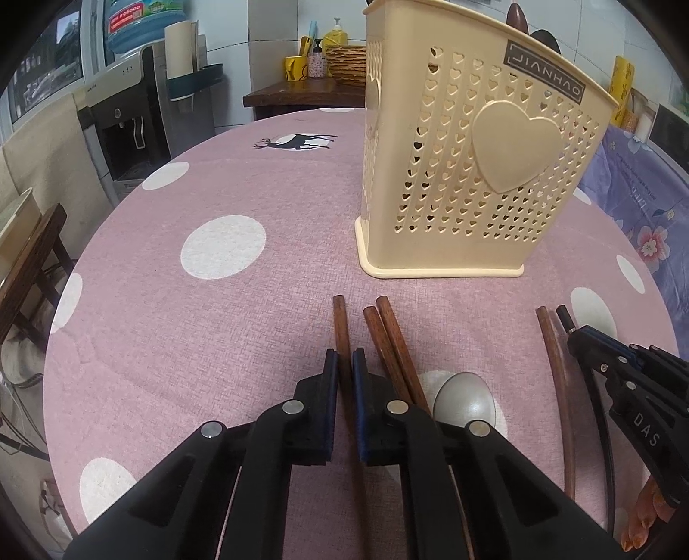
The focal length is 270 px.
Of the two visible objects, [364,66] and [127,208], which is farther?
[364,66]

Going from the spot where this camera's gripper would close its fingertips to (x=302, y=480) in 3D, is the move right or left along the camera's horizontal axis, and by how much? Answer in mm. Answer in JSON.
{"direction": "left", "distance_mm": 19}

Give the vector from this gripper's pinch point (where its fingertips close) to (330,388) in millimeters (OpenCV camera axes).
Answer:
(-5, 1, -41)

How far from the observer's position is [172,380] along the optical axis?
117 mm

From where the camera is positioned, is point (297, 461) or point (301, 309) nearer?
point (297, 461)

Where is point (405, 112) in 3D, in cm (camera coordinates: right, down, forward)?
(2.4, -6.9, 8.5)

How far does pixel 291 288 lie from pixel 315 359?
48 millimetres

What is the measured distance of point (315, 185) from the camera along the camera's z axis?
0.768 ft

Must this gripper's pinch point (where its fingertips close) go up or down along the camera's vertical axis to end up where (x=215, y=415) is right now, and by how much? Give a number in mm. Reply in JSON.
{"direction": "down", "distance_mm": 27}

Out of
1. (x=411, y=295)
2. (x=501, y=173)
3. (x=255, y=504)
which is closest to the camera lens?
(x=255, y=504)

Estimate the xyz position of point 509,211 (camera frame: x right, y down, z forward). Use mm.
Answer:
(94, -45, 126)

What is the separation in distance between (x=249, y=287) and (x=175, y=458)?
0.12 m

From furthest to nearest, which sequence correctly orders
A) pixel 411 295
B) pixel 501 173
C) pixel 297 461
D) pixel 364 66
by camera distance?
1. pixel 364 66
2. pixel 411 295
3. pixel 501 173
4. pixel 297 461

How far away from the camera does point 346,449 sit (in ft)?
0.34

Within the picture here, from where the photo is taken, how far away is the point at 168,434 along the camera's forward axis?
9.8 centimetres

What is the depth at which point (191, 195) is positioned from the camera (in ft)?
0.74

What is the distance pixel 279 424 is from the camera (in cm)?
6.8

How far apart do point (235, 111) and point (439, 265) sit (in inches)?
34.28

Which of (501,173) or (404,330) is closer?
(501,173)

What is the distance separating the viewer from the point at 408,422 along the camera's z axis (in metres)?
0.07

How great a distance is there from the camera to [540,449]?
0.10m

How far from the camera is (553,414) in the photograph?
108 mm

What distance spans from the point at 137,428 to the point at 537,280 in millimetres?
293

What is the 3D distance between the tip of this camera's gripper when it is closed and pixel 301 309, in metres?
0.04

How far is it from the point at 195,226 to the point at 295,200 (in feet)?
0.29

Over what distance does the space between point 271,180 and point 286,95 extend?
0.55 metres

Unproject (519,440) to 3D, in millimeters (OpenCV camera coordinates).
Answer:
(94, 81, 102)
